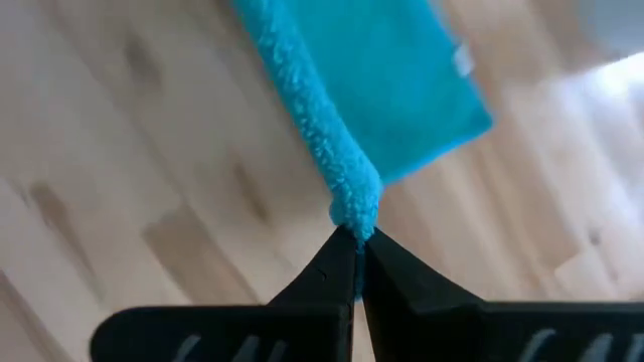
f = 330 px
Operator: Can you tell how far the spot at pixel (183, 184) is from the camera?
1) 113 mm
2) 163 mm
3) 340 mm
4) 235 mm
Robot: 4
Operator: What's the camera's distance to the spot at pixel (450, 144)?
1) 135 mm
2) 257 mm
3) 488 mm
Robot: 2
Operator: Does the camera see the spot at pixel (616, 252) from a shorter distance than the spot at pixel (33, 316)?
1) Yes
2) No
Robot: 2
Operator: how far is the spot at pixel (33, 316) from the spot at pixel (616, 252) in real life
1) 678 mm
2) 472 mm
3) 329 mm
Robot: 2
Operator: how far is the spot at pixel (504, 70) from the spot at pixel (450, 144) in real life
1) 702 mm
2) 164 mm
3) 340 mm
4) 79 mm
Robot: 4
Operator: What depth would a depth sensor at the camera report for the spot at pixel (504, 70)?
1) 139 mm
2) 266 mm
3) 73 mm
Robot: 2
Operator: What is the distance between the camera and the spot at pixel (267, 131)?
1) 242 mm
2) 892 mm
3) 465 mm
Robot: 1
